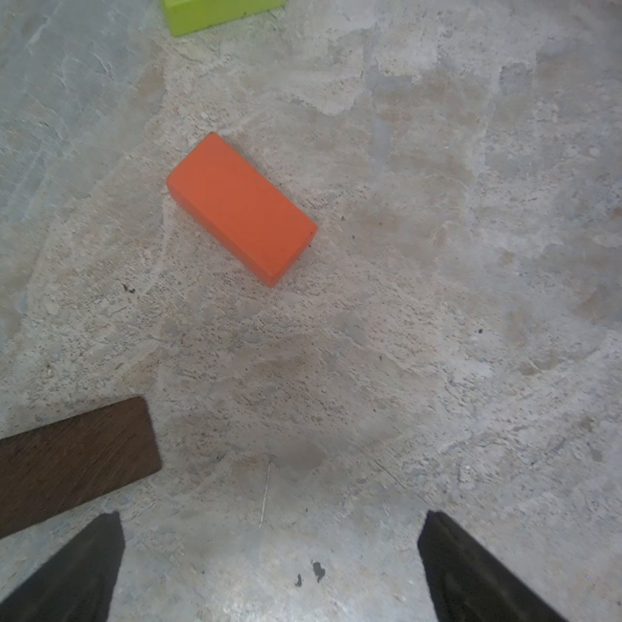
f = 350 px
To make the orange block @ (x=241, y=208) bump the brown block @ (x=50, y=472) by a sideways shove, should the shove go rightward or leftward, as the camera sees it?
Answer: leftward
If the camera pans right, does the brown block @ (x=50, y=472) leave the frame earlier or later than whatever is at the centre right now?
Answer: earlier
